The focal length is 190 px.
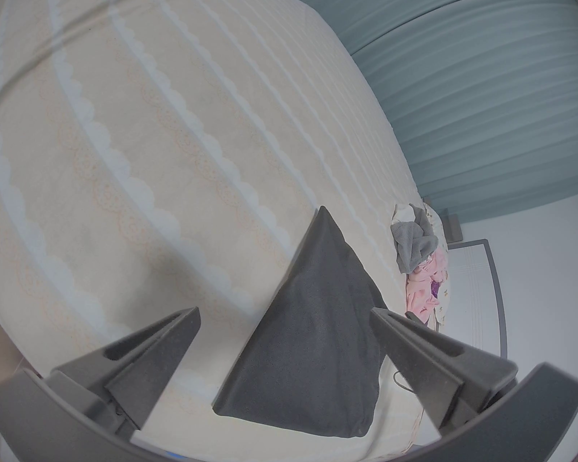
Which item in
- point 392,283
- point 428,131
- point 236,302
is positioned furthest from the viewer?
point 428,131

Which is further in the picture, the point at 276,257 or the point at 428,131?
the point at 428,131

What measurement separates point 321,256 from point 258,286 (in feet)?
0.270

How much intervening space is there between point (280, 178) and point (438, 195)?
5.874 ft

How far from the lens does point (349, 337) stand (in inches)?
9.00

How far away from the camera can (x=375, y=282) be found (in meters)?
0.340

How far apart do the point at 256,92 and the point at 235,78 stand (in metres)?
0.033

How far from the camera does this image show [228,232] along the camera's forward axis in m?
0.154

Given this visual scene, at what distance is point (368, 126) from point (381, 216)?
0.335 m

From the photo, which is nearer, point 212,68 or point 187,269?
point 187,269

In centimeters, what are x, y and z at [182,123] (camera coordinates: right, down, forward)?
(-9.3, -9.4, 13.6)

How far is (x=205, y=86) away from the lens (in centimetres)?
15.5

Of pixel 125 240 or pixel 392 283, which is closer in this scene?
pixel 125 240

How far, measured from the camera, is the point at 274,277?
0.179 metres

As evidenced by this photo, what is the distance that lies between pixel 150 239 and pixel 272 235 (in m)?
0.109

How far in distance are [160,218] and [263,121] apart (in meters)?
0.164

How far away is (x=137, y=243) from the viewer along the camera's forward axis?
10.3 cm

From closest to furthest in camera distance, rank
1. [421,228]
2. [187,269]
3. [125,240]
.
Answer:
[125,240], [187,269], [421,228]

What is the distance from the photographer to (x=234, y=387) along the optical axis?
0.119 meters

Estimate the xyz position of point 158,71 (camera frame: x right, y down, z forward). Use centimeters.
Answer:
(-12.5, -15.2, 11.9)

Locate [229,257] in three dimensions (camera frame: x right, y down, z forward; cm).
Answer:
(-4.9, 2.3, 15.0)

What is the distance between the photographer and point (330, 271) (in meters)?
0.222

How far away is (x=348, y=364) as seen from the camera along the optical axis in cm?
22.0
